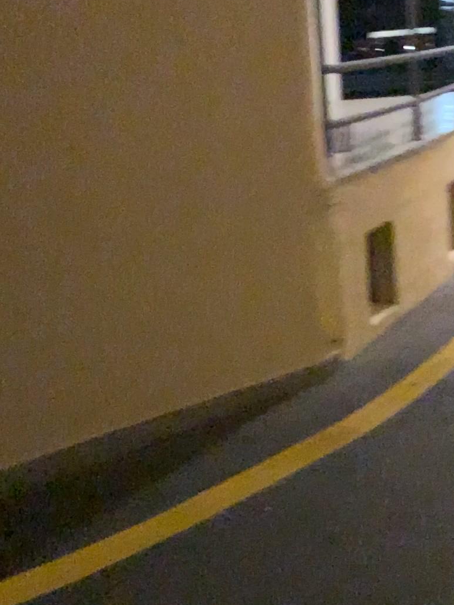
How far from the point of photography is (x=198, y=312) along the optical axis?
3920 mm

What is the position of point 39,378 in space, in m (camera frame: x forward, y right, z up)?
(3.50, -0.69, -0.28)

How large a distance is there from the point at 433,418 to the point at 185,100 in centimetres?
158

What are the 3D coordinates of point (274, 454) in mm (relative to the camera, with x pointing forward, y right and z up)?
(3448, 174, -559)

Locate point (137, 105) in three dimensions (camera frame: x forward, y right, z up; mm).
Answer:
(3574, -336, 742)

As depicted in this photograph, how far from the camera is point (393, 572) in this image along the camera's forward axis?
261cm

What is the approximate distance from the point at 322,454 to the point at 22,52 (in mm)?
1754

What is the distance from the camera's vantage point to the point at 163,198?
3721 mm

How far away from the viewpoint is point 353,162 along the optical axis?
4.93 m

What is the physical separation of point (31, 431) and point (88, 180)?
3.13 feet

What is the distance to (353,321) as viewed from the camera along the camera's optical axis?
4725 millimetres

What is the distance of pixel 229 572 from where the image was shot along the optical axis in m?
2.70

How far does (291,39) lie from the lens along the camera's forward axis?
4.01 metres

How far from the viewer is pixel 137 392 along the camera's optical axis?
378 cm

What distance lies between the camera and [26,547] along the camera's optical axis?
9.69 ft
